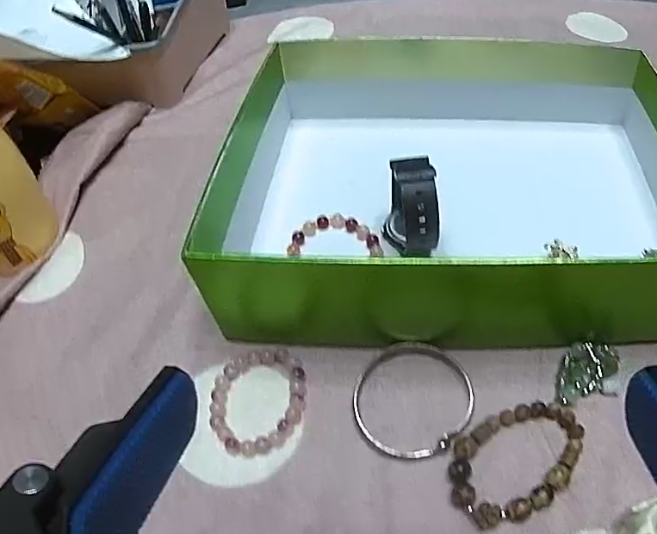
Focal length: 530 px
range offset the point at (x=520, y=195) behind the point at (x=195, y=259) (m): 0.094
the point at (x=402, y=420) camera depth (m): 0.250
3D distance between the point at (x=594, y=183) and the point at (x=520, y=195) (m): 0.058
nearer of the point at (x=15, y=286) and the point at (x=25, y=418): point at (x=25, y=418)
the point at (x=51, y=479) depth value (m): 0.073
the point at (x=594, y=183) camera range (m): 0.331
